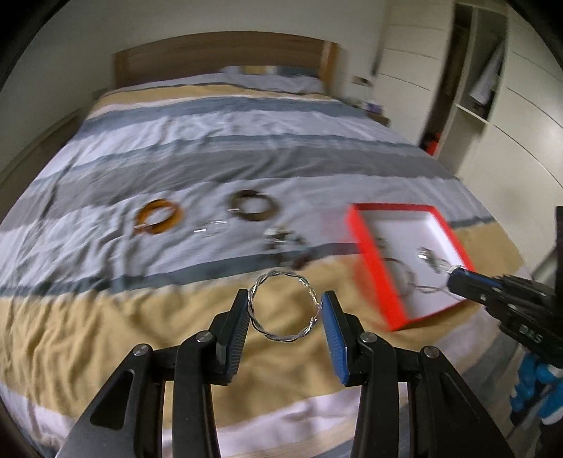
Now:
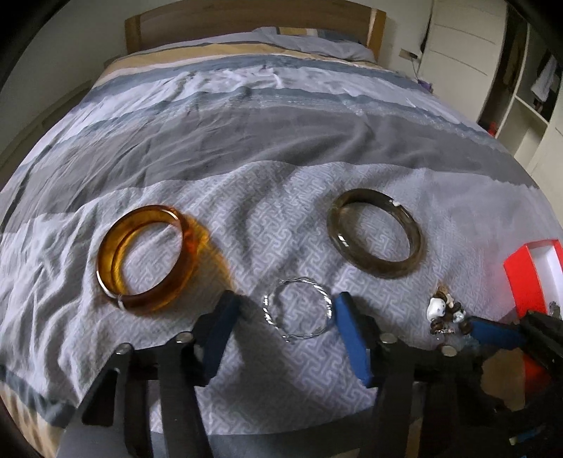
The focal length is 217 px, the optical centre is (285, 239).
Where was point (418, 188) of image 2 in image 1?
[287, 187]
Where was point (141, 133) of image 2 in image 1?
[146, 166]
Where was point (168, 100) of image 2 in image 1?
[157, 143]
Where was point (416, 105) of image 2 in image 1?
[330, 132]
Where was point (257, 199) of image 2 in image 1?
[203, 196]
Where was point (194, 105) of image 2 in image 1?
[175, 150]
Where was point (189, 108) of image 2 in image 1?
[172, 152]
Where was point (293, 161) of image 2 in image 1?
[220, 181]
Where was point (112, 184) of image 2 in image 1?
[135, 192]
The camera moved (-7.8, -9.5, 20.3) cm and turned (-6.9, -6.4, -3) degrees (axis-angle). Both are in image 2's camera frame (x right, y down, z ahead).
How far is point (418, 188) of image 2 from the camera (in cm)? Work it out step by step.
Match in image 1: (287, 187)
Lens distortion: too large to triangulate
Estimated depth ≈ 18.2 cm
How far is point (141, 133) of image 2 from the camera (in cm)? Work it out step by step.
Match in image 1: (146, 166)
Lens distortion: too large to triangulate
Estimated depth ≈ 21.4 cm
